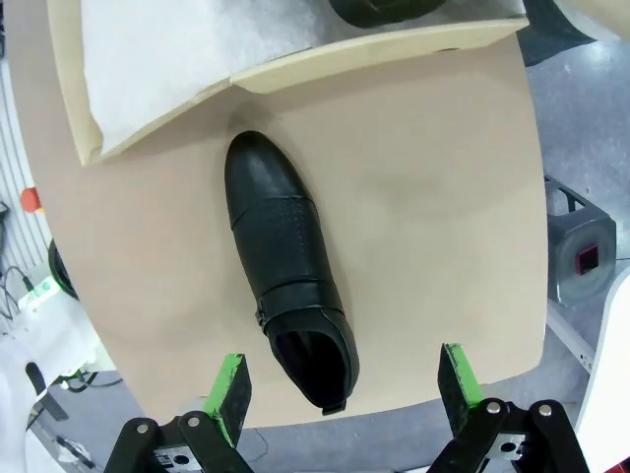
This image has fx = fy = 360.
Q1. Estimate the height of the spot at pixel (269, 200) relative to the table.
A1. about 46 millimetres

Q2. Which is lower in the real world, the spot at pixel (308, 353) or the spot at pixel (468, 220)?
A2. the spot at pixel (468, 220)

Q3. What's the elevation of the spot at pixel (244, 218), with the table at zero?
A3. about 43 millimetres

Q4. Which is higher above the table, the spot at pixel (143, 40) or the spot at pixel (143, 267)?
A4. the spot at pixel (143, 40)

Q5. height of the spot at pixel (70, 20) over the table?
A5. about 23 millimetres

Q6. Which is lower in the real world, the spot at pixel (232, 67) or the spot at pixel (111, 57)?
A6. the spot at pixel (111, 57)

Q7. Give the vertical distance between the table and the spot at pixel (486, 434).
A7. about 286 millimetres

